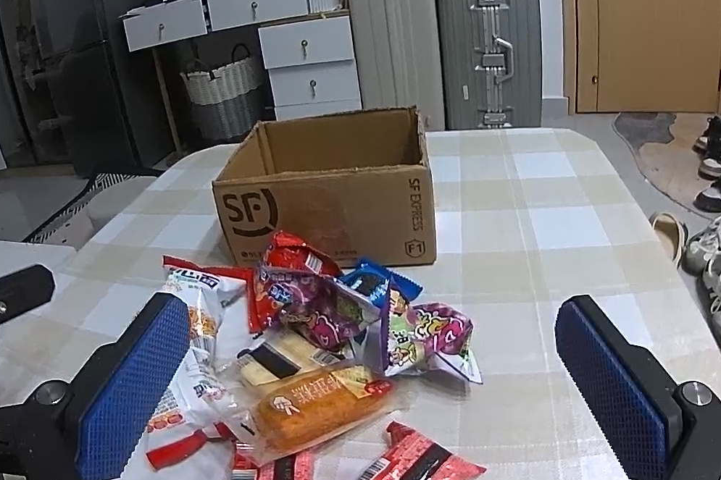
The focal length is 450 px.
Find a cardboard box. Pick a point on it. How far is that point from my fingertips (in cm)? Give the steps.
Where the fingertips would meet: at (377, 298), depth ~ 12.9 cm
Cardboard box: at (326, 192), depth ~ 37.9 cm
Forward = object depth - fingertip depth = 37.9 - 12.9 = 25.0 cm
Right of the fingertips ~ -4.1 cm
Down from the fingertips ~ -2.2 cm
Total distance = sqrt(forward**2 + right**2 + down**2) = sqrt(25.0**2 + (-4.1)**2 + (-2.2)**2) = 25.4 cm
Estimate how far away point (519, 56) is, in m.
1.409
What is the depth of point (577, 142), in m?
0.609
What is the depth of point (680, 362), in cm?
24.8
